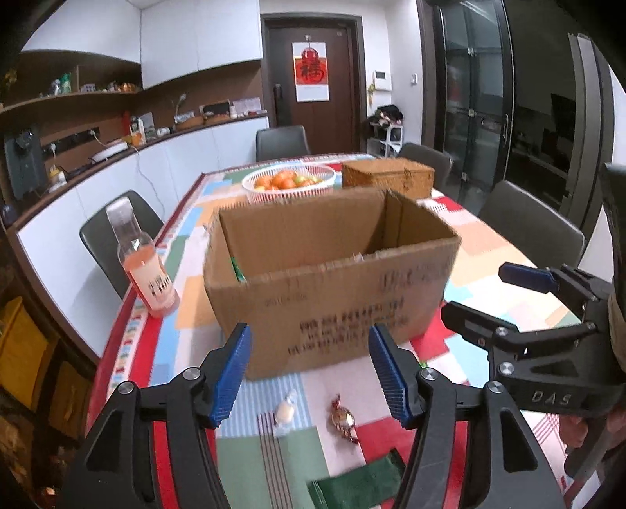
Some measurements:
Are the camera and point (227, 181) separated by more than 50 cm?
yes
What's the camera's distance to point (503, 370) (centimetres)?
6.4 cm
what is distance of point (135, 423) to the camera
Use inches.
1.9 in
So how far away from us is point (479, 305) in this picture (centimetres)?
31.4 cm
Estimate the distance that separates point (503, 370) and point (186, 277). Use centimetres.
47.0 cm
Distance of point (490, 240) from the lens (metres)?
0.453 m
